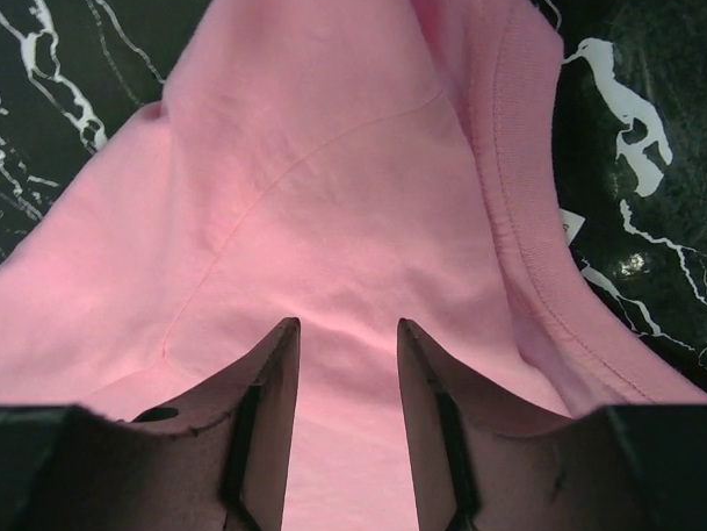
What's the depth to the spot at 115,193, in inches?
7.9 in
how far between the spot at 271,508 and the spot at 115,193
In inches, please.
6.3 in
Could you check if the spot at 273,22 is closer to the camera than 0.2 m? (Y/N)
Y
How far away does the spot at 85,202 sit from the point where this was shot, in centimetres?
21.0 cm
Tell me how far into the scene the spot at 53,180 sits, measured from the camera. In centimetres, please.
22.1 cm
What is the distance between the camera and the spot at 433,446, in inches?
3.4 in
